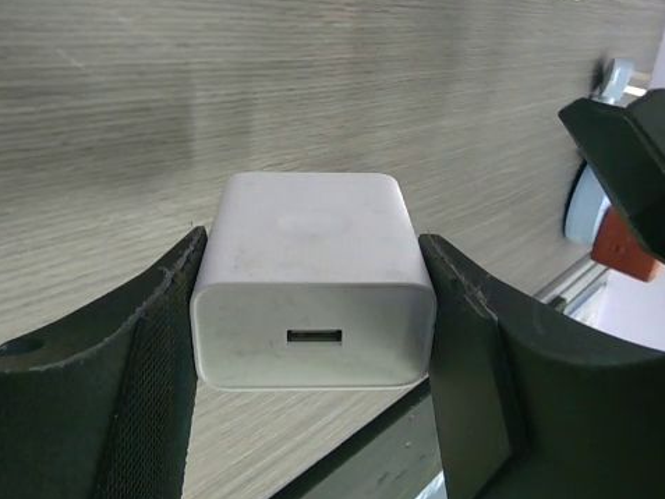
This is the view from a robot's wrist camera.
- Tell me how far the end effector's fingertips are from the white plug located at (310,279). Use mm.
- 41 millimetres
